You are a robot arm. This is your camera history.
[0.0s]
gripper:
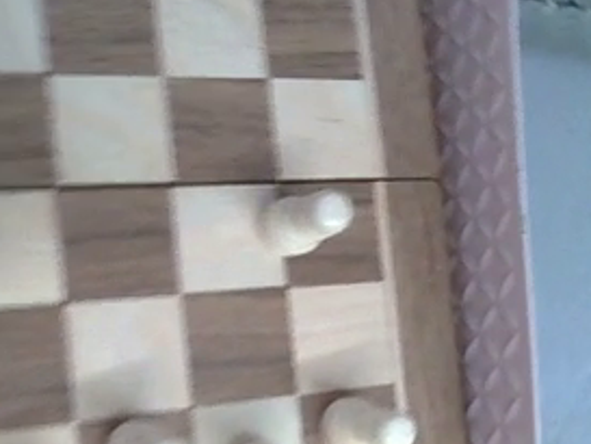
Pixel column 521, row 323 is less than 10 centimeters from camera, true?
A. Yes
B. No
B. No
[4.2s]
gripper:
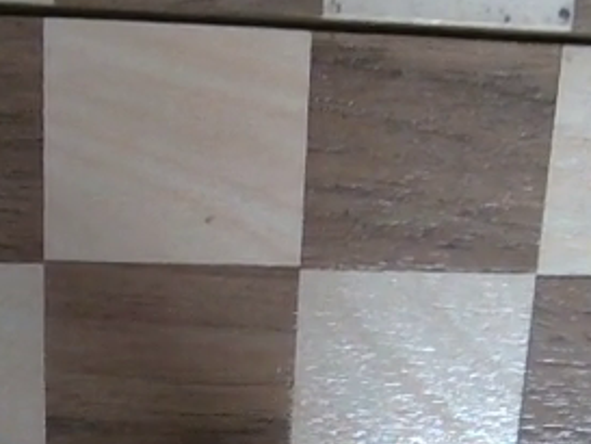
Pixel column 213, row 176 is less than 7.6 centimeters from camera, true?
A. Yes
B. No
B. No
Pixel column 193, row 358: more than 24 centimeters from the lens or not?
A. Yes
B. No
B. No
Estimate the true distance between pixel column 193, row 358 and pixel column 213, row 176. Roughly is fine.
2 centimeters
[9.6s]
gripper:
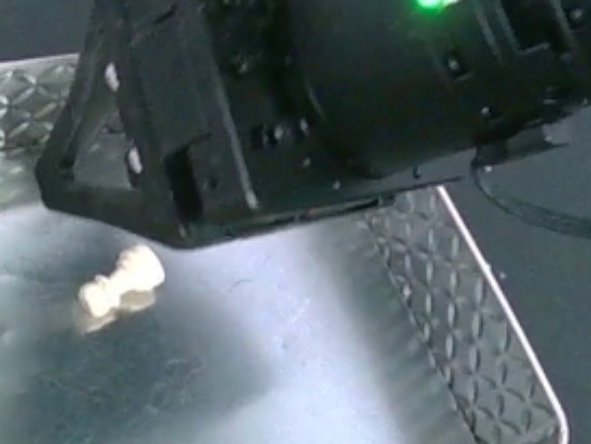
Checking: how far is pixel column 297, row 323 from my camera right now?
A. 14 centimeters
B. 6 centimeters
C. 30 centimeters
C. 30 centimeters
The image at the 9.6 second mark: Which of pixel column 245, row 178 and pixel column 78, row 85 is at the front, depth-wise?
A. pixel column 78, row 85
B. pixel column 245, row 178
B. pixel column 245, row 178
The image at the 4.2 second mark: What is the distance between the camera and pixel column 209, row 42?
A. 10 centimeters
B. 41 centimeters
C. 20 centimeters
A. 10 centimeters
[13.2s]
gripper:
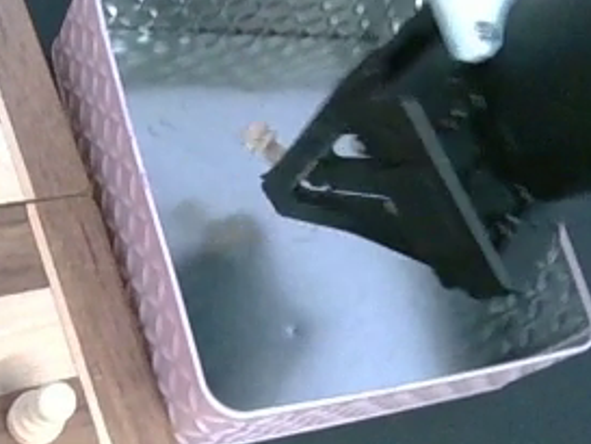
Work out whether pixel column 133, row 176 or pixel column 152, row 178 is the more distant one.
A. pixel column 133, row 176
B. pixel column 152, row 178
B. pixel column 152, row 178
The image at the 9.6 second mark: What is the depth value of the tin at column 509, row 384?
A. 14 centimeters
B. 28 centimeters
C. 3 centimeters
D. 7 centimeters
B. 28 centimeters
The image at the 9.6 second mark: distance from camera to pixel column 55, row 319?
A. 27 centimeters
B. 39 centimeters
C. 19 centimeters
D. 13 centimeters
A. 27 centimeters
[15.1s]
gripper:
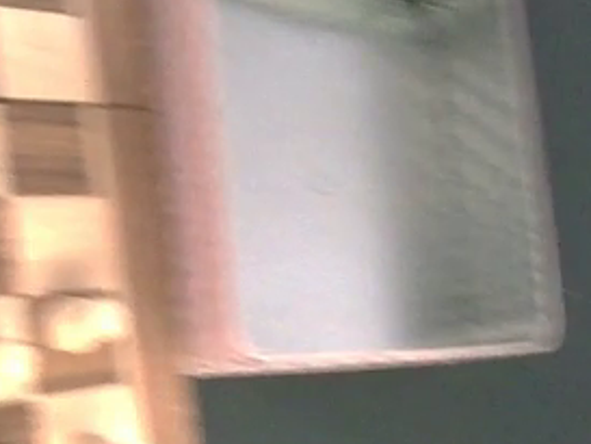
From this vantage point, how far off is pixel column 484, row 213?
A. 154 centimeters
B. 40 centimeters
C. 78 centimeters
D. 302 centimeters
B. 40 centimeters
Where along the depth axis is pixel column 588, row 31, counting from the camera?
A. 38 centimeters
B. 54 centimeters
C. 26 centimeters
B. 54 centimeters
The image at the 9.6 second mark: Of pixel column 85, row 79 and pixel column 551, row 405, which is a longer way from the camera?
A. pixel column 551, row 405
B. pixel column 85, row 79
A. pixel column 551, row 405
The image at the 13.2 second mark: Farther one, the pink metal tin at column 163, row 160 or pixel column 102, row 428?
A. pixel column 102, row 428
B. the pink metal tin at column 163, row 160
B. the pink metal tin at column 163, row 160
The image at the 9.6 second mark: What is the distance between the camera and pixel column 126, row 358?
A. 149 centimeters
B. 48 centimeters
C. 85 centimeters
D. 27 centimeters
D. 27 centimeters
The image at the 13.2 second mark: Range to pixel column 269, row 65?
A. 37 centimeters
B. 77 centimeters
A. 37 centimeters
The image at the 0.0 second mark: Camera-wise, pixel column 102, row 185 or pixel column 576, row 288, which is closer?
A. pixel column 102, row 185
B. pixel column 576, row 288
A. pixel column 102, row 185
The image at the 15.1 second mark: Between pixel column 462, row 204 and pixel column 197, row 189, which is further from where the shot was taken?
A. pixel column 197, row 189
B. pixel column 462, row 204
B. pixel column 462, row 204
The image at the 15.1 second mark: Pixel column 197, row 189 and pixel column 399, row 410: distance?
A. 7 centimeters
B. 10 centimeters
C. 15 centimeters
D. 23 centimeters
C. 15 centimeters
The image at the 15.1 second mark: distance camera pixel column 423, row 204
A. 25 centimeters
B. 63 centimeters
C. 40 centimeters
C. 40 centimeters
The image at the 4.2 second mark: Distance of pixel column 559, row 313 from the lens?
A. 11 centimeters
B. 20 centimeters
A. 11 centimeters
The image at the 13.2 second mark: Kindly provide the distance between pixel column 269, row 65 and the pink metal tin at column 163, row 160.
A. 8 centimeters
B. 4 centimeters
A. 8 centimeters
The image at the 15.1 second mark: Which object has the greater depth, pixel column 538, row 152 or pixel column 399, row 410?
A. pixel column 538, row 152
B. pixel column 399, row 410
A. pixel column 538, row 152
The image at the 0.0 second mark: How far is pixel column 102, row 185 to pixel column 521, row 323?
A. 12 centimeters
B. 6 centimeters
A. 12 centimeters
